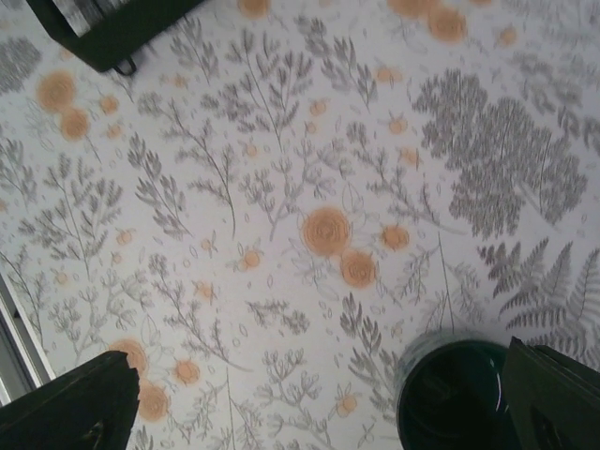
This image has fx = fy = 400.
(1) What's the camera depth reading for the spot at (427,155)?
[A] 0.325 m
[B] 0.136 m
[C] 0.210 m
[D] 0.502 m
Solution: [A]
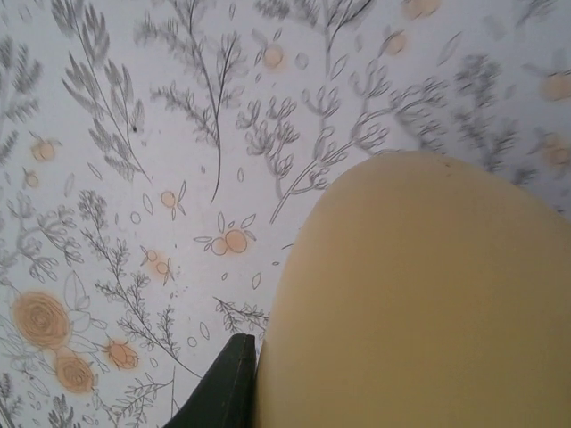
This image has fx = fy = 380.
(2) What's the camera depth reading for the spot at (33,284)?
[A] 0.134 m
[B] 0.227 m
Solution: [B]
